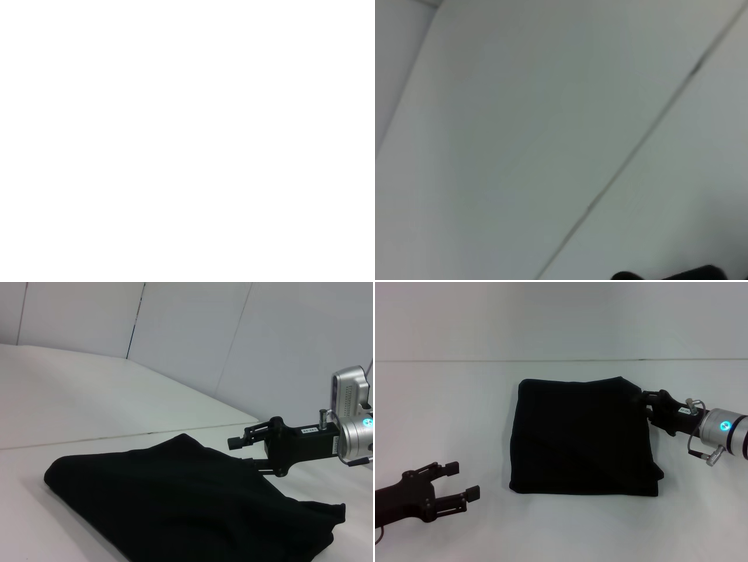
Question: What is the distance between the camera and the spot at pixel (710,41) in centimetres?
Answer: 31.0

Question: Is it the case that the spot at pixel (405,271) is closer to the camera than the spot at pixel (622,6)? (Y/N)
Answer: N.

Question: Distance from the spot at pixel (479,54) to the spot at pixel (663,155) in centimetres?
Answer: 41.3

